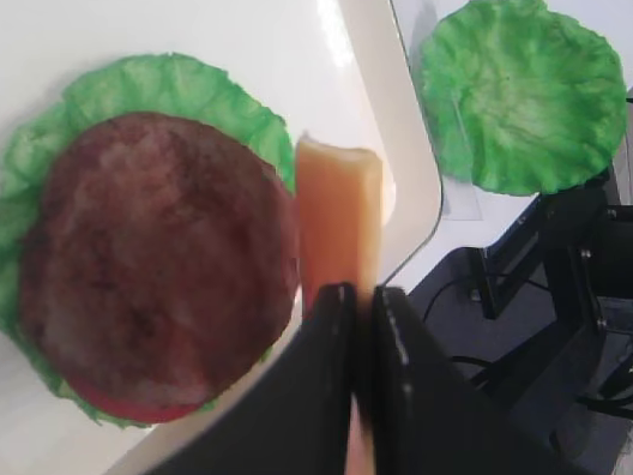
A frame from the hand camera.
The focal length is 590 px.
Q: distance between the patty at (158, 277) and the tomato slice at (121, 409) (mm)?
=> Around 39 millimeters.
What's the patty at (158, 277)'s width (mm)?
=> 88 millimeters or so.
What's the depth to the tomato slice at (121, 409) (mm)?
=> About 171 millimeters from the camera.
